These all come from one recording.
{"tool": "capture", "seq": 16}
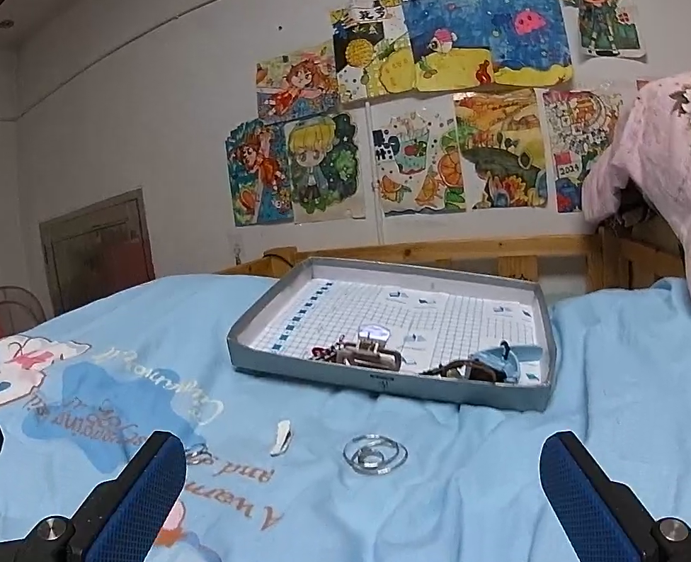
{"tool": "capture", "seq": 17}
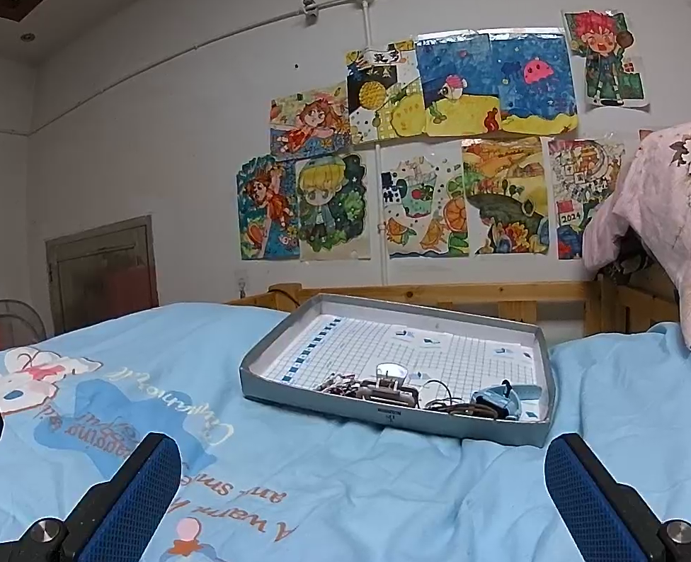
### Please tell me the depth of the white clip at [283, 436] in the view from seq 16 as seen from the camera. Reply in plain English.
The white clip at [283, 436] in the view from seq 16 is at a depth of 1 foot.

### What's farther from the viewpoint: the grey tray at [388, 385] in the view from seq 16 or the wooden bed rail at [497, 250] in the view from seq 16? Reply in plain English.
Comparing the grey tray at [388, 385] in the view from seq 16 with the wooden bed rail at [497, 250] in the view from seq 16, the object at greater depth is the wooden bed rail.

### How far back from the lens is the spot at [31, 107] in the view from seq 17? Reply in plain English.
The spot at [31, 107] in the view from seq 17 appears at a camera distance of 7 feet.

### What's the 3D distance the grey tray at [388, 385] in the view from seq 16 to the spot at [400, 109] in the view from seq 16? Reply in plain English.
The spot at [400, 109] in the view from seq 16 lies at a distance from the grey tray at [388, 385] in the view from seq 16 of about 4 feet.

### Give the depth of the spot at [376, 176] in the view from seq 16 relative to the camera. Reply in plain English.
From the lens, the spot at [376, 176] in the view from seq 16 is about 4 feet away.

